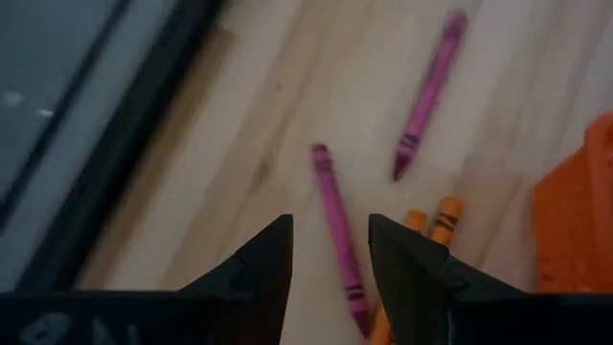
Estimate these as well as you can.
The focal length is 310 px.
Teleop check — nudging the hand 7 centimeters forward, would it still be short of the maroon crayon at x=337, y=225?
Nope.
